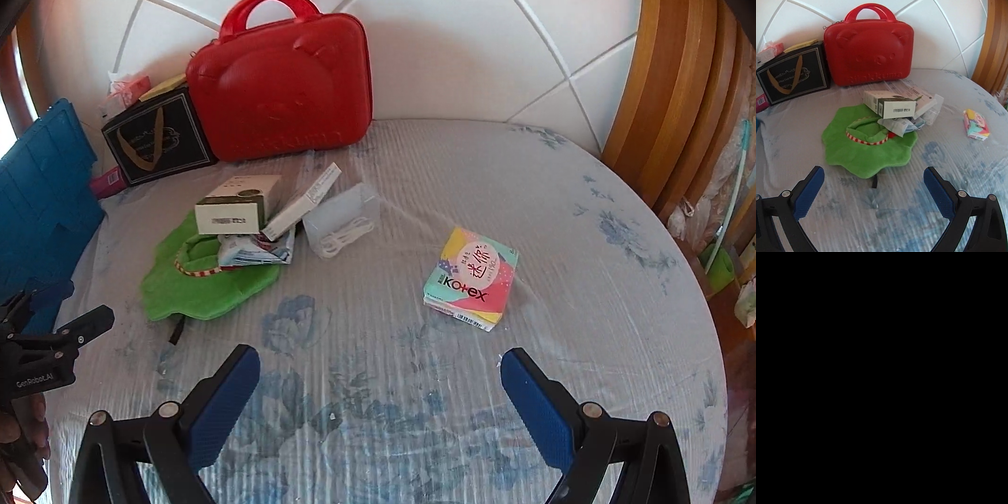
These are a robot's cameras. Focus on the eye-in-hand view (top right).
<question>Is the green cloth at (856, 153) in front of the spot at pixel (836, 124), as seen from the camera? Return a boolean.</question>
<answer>True</answer>
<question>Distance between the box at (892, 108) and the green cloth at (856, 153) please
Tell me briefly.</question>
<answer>Close to 4.3 inches.</answer>
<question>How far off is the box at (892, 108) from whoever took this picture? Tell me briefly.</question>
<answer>9.4 inches from the camera.</answer>
